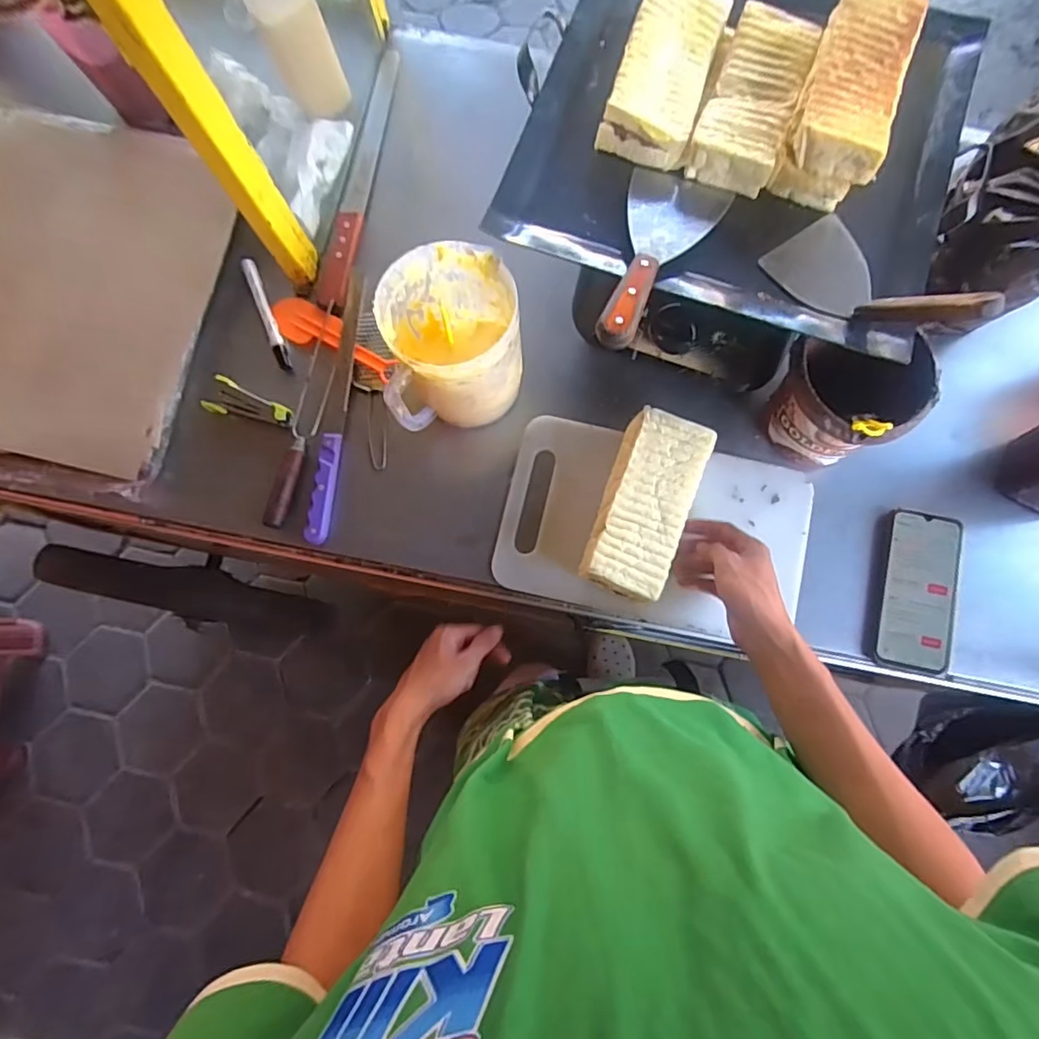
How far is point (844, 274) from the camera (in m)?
0.458
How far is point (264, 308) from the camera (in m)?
0.642
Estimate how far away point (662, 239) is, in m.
0.499
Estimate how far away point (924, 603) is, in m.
0.596
